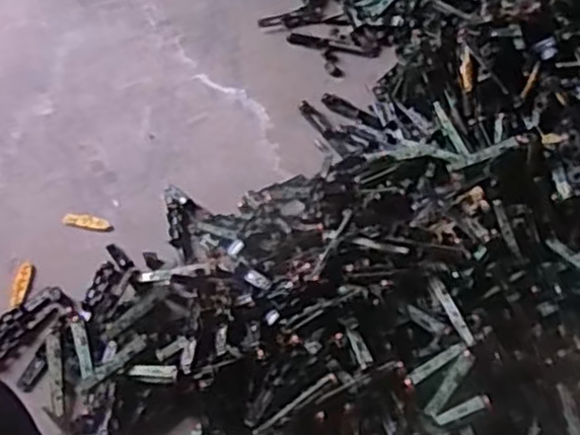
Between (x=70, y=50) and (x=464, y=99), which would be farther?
(x=70, y=50)

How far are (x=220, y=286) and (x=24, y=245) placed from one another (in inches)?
10.30

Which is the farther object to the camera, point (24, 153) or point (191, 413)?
point (24, 153)

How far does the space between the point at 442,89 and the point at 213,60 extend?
13.80 inches

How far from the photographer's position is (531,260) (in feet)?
2.900

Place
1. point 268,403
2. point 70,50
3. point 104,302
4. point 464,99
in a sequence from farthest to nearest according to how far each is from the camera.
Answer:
point 70,50 > point 464,99 > point 104,302 > point 268,403

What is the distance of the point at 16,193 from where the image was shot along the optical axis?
966 mm

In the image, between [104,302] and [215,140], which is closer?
[104,302]

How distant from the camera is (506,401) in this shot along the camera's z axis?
31.61 inches

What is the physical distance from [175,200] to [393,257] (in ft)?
0.974

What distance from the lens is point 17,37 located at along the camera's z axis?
1.125 meters

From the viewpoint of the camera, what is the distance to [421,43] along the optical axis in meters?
1.013

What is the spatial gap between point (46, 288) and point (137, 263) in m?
0.112

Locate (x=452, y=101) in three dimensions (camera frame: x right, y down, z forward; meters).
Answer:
(0.219, -0.156, 0.974)

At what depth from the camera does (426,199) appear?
939 mm

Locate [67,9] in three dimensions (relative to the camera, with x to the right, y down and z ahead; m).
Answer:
(-0.358, -0.334, 1.154)

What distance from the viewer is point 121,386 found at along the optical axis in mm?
807

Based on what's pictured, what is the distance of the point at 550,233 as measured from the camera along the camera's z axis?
0.928 metres

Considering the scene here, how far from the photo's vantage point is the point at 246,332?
0.814 metres

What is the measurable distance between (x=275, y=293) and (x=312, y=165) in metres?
0.226

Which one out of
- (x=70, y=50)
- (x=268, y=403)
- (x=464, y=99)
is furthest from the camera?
(x=70, y=50)

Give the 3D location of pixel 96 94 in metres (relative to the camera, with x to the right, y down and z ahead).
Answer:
(-0.284, -0.181, 1.061)

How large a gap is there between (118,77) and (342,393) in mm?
583
